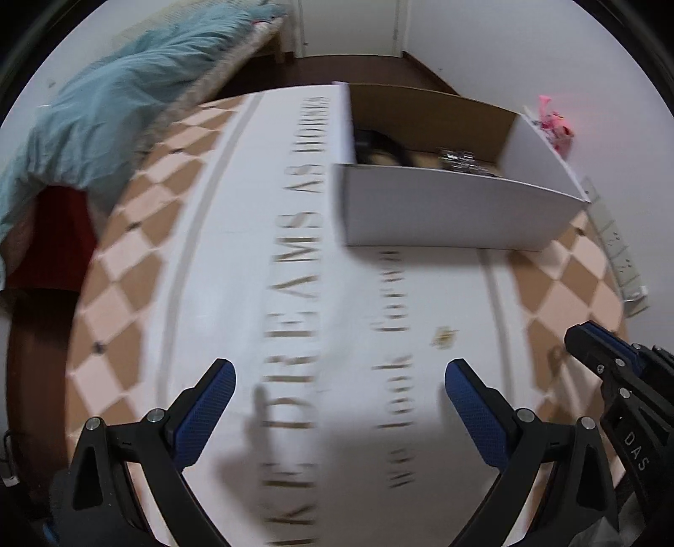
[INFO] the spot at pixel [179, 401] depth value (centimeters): 7.2
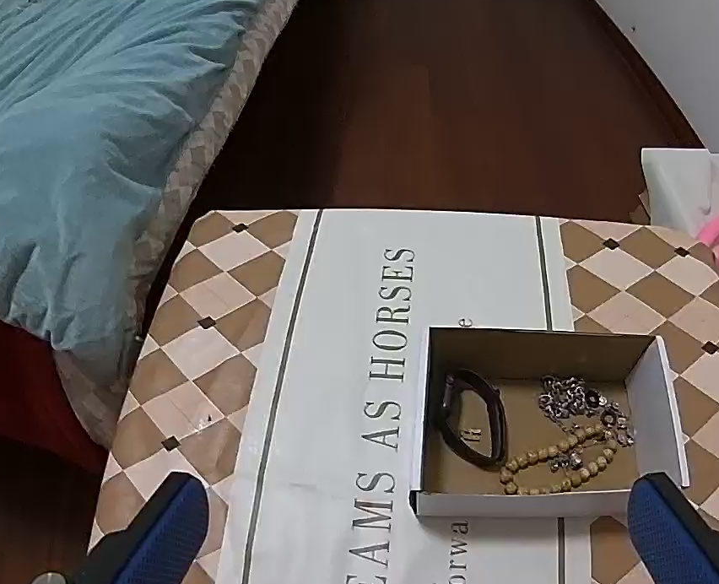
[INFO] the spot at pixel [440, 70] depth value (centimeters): 155.7
